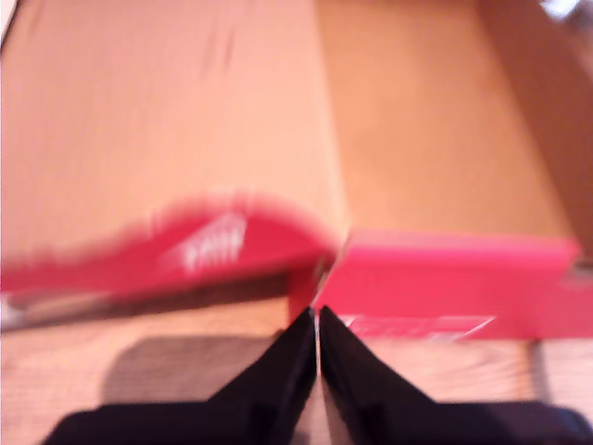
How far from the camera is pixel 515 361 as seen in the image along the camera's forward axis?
247 mm

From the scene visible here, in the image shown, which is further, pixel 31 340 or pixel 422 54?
pixel 422 54

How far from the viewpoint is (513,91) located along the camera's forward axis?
334 millimetres

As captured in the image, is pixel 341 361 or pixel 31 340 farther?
pixel 31 340

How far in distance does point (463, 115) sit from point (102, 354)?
28.9cm

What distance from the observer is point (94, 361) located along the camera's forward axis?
0.660ft

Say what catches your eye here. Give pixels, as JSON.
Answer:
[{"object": "shoebox", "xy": [445, 279]}]

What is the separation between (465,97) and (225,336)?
0.257 meters

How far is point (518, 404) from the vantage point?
0.057 metres

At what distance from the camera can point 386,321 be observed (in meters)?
0.200

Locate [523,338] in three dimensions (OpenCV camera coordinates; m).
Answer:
(0.127, 0.064, 0.249)

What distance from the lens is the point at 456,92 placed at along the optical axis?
33.4 centimetres

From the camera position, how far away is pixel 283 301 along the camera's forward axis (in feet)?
0.783

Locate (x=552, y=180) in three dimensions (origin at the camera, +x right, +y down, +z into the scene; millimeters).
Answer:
(172, -36, 296)

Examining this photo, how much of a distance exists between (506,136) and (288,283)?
203mm

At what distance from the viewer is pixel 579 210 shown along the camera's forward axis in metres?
0.277

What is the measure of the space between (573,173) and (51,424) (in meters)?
0.330

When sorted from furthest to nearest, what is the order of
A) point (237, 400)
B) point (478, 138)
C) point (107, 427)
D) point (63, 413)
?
point (478, 138) > point (63, 413) > point (237, 400) > point (107, 427)
